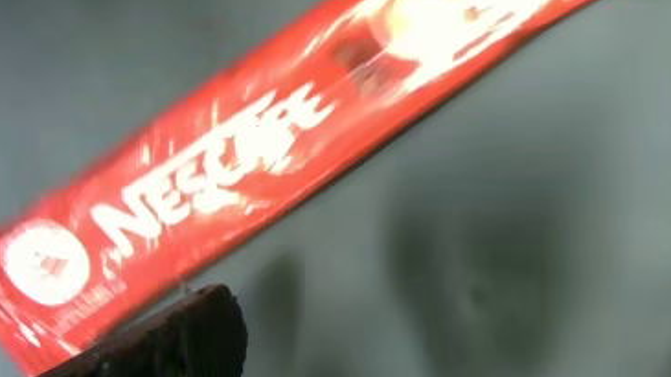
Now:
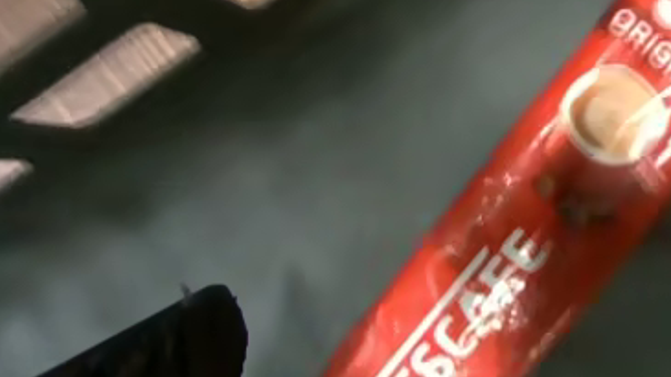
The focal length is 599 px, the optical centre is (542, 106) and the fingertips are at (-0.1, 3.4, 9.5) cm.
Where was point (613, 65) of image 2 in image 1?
out of view
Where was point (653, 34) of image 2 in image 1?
out of view
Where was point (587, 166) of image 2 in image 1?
[380, 51]
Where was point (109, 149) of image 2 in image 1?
out of view
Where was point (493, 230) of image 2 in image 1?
[284, 81]
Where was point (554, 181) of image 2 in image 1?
[353, 52]
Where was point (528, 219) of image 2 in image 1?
[320, 79]
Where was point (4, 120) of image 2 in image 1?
out of view
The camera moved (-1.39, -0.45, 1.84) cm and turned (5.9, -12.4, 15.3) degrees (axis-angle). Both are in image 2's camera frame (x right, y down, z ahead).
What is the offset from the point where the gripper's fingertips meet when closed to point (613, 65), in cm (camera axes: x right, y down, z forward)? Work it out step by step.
Same point in image 1: out of view, so can't triangulate
Estimated depth ~ 10.5 cm
Right of the camera = (x - centre x) * depth / focal length = (613 - 542) * 10.5 / 599 = 1.2 cm
Down from the camera = (y - centre y) * depth / focal length = (65 - 106) * 10.5 / 599 = -0.7 cm
Offset = (right, down, depth) - fingertips = (1.2, -0.7, 10.5) - (-0.1, 3.4, 9.5) = (1.3, -4.1, 1.0) cm
Between the fingers? no
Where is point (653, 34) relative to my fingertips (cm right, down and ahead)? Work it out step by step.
Same point in image 1: out of view, so can't triangulate
Estimated depth ~ 10.5 cm
Right of the camera = (x - centre x) * depth / focal length = (653 - 542) * 10.5 / 599 = 1.9 cm
Down from the camera = (y - centre y) * depth / focal length = (34 - 106) * 10.5 / 599 = -1.3 cm
Offset = (right, down, depth) - fingertips = (1.9, -1.3, 10.5) - (-0.1, 3.4, 9.5) = (2.0, -4.7, 1.0) cm
Between the fingers? no
